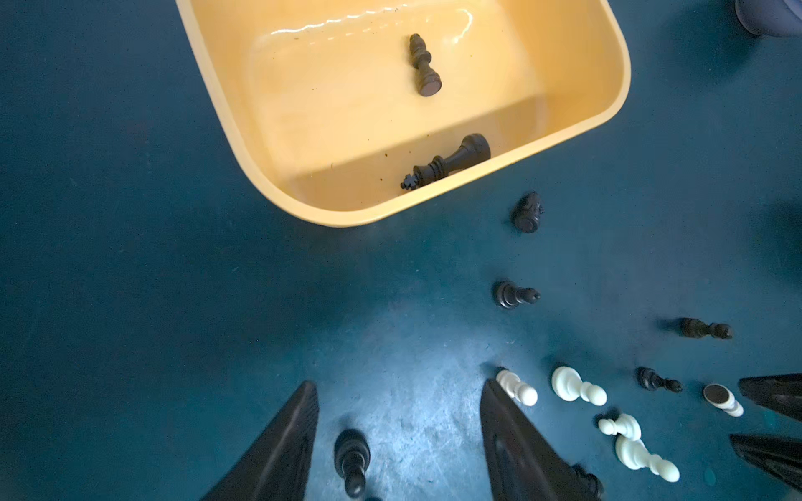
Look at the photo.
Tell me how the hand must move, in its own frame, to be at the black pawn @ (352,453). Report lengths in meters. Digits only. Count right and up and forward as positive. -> -0.026, -0.083, 0.030
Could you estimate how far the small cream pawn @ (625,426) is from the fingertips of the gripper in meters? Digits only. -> 0.205
